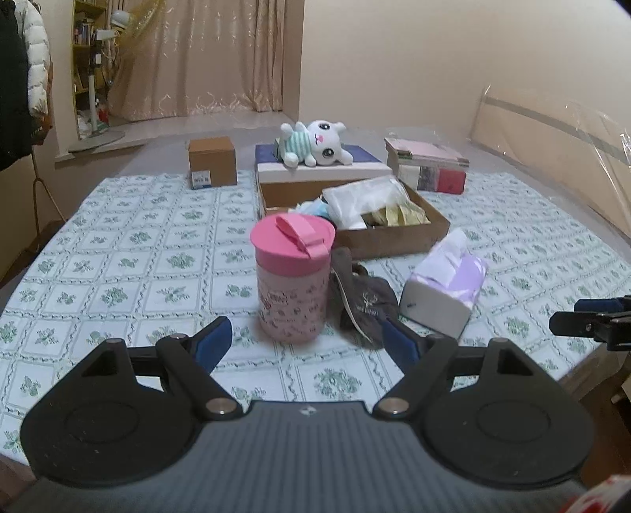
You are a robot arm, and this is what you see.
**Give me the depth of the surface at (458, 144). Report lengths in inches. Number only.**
57.9

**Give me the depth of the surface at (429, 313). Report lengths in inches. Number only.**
14.0

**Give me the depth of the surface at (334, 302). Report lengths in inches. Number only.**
16.0

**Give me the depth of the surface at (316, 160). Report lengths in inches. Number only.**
27.9

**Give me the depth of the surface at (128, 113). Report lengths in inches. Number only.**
69.8

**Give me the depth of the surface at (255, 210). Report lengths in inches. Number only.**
24.7

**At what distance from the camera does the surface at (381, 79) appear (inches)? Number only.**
55.2

